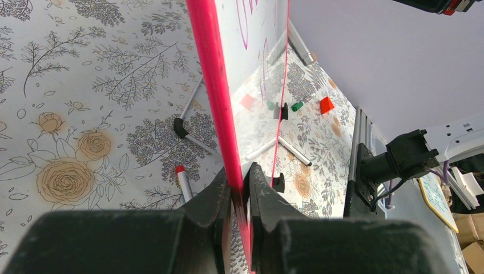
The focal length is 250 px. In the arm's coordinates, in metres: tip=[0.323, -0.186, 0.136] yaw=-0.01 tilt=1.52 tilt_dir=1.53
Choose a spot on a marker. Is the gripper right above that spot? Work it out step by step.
Marker: pixel (180, 168)
Where the gripper would land: (239, 170)
Offset right in the image ≈ 0.009 m (measured parallel to the ground, though from here the point appears left of the landing spot)
Offset up in the image ≈ 0.060 m
Image right, in the arm's axes = (cos(yaw), sin(yaw)) = (cos(-0.01), sin(-0.01)) = (1.000, -0.010)
Image up, in the arm's axes = (-sin(yaw), cos(yaw)) = (0.010, 1.000)
Move = offset right × image right + offset up × image up = 0.009 × (1.000, -0.010) + 0.060 × (0.010, 1.000) = (0.010, 0.060) m
New position = tip + move = (0.323, -0.186) + (0.010, 0.060) = (0.333, -0.126) m
Length of the move = √(0.010² + 0.060²) = 0.061 m
Lined up (within 0.02 m)? 0.061 ≥ 0.02, so no
